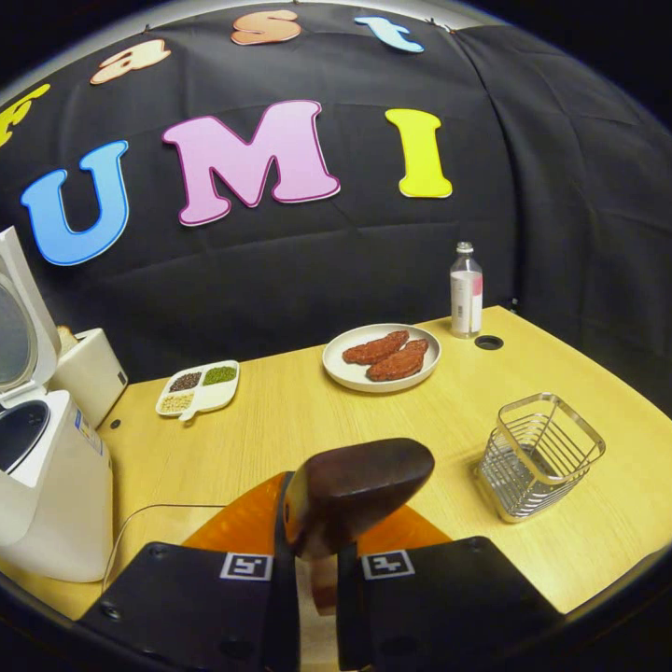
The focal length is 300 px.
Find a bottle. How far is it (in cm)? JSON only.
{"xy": [466, 272], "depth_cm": 48.1}
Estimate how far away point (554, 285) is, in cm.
66.2
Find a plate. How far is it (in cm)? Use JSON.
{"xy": [345, 371], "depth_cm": 51.9}
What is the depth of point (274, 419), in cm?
43.9
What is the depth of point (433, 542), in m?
0.076
